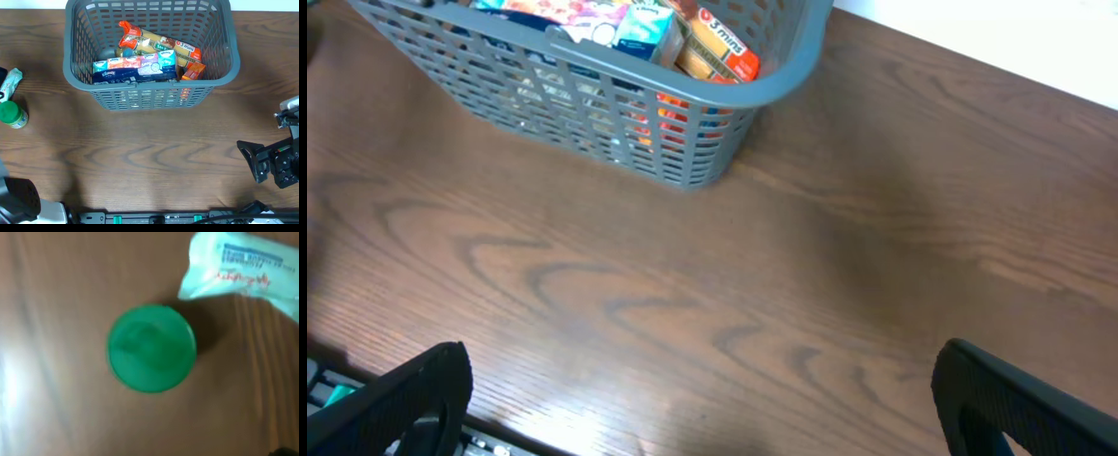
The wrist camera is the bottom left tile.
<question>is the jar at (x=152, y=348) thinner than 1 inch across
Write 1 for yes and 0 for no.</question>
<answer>0</answer>
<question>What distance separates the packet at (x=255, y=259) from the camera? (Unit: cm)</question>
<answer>approx. 27.4 centimetres</answer>
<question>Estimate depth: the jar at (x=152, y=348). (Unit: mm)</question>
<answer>approx. 243 millimetres</answer>
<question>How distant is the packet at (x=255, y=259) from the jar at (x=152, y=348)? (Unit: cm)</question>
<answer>approx. 11.9 centimetres</answer>
